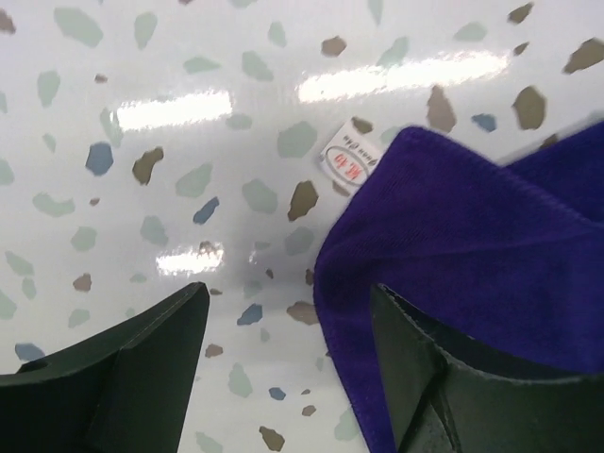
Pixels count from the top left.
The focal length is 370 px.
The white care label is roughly 24 millimeters across.
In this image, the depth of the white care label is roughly 169 millimeters.
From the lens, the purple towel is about 175 millimeters away.
